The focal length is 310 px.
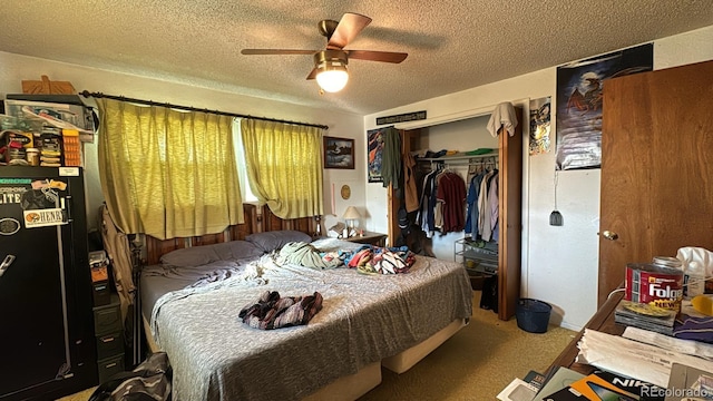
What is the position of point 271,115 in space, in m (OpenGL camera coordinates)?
(-1.03, 1.03, -3.69)

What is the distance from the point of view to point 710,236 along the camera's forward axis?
1627mm

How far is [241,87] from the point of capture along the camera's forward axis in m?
3.21

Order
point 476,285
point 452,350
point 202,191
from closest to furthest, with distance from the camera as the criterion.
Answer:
point 452,350, point 202,191, point 476,285

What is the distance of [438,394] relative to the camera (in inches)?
80.0

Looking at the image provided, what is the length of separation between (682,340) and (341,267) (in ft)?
6.69

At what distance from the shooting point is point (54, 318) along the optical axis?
6.72 feet

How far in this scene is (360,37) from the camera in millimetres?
2135

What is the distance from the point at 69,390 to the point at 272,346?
183 cm

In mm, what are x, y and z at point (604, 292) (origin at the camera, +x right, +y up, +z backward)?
(1544, -573, -1909)

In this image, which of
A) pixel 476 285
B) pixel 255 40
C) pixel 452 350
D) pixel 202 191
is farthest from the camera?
pixel 476 285

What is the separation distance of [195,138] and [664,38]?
13.1ft

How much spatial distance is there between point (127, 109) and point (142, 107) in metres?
0.11

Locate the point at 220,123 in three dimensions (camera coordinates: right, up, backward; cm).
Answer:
(-142, 81, -319)

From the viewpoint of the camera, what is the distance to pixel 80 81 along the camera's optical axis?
2.54 metres

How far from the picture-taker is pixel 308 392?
4.89 feet

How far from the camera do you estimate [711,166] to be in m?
1.62

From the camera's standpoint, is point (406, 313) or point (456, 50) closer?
point (406, 313)

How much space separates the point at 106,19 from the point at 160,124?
1095 mm

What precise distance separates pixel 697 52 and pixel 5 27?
182 inches

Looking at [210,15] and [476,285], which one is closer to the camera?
[210,15]

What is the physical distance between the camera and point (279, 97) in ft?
11.8
